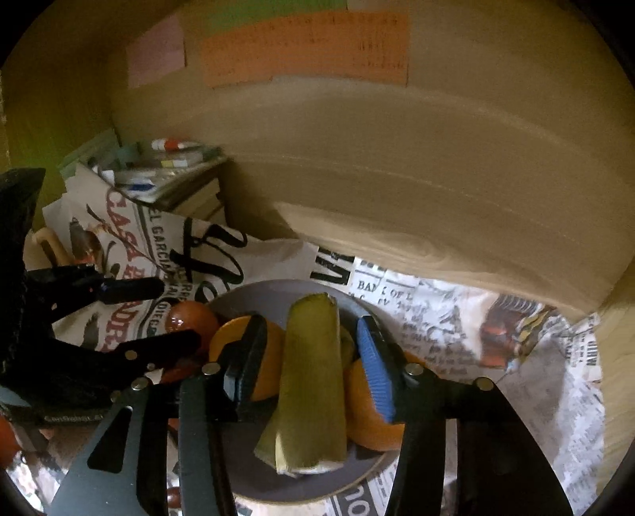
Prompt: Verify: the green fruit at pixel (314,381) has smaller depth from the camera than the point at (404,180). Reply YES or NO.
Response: YES

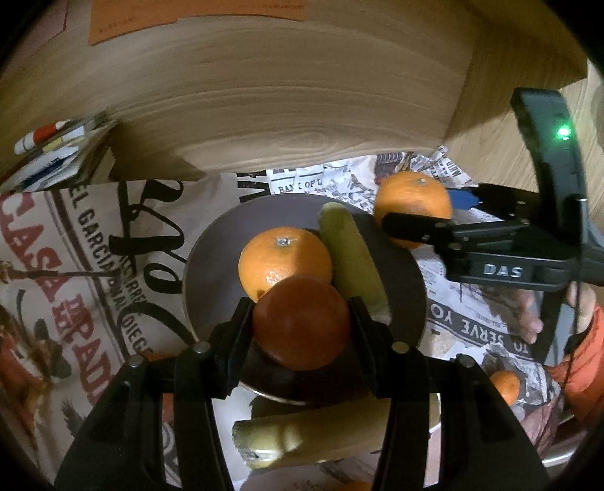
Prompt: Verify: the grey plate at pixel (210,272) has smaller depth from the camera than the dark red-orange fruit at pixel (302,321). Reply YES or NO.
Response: NO

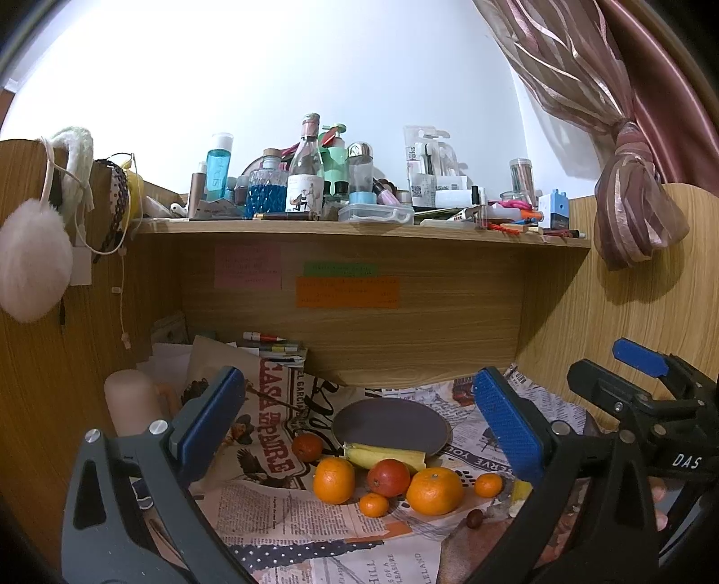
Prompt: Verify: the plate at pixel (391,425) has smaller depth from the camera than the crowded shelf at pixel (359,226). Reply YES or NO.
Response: NO

